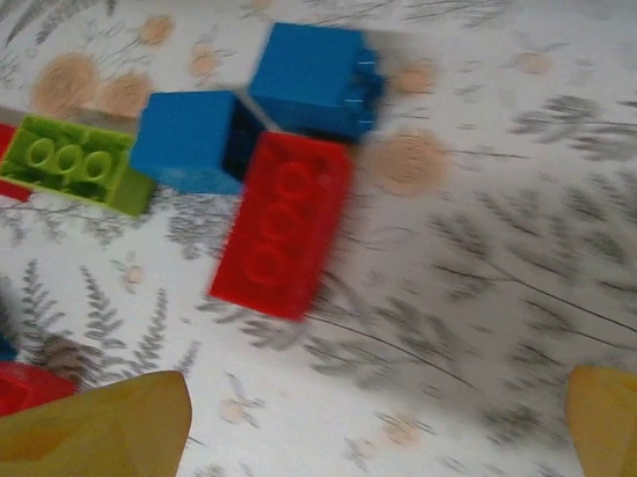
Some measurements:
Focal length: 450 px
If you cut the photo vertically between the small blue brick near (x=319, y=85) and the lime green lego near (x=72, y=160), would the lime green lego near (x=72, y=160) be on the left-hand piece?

Yes.

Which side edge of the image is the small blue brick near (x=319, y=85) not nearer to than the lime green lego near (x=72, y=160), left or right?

Left.

